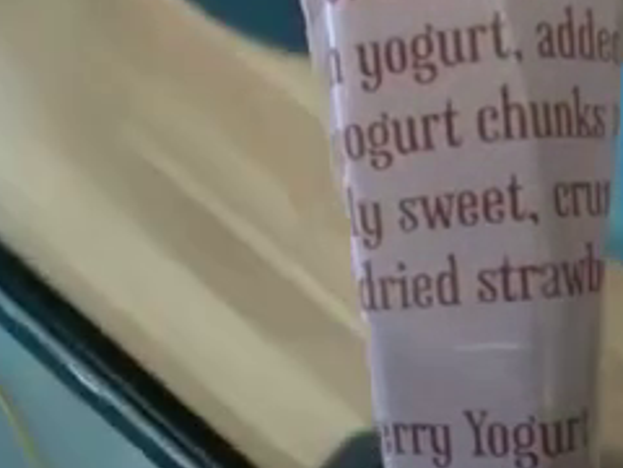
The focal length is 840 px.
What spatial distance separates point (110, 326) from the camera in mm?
594

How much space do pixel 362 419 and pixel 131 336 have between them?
0.185 m

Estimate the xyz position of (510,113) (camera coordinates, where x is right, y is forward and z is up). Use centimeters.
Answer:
(1.3, 5.5, 0.8)

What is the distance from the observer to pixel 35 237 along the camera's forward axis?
23.95 inches

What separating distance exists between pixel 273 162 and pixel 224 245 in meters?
0.070

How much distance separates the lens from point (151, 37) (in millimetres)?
485

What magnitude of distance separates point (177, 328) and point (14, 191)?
156mm

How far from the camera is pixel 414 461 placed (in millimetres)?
59

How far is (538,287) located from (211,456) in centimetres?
52.9

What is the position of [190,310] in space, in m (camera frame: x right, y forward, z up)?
(-0.076, 0.542, -0.050)

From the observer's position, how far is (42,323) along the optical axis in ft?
1.981

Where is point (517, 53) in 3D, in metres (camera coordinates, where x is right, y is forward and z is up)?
(0.013, 0.055, 0.012)

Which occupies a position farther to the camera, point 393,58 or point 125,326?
point 125,326

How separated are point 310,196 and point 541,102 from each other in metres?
0.401

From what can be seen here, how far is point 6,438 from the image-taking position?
2562mm

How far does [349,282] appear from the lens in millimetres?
461

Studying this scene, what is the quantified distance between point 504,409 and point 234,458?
1.726ft

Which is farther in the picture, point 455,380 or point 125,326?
point 125,326

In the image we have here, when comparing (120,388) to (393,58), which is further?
(120,388)

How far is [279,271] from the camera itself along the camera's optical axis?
1.601ft

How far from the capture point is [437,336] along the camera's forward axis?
57 mm
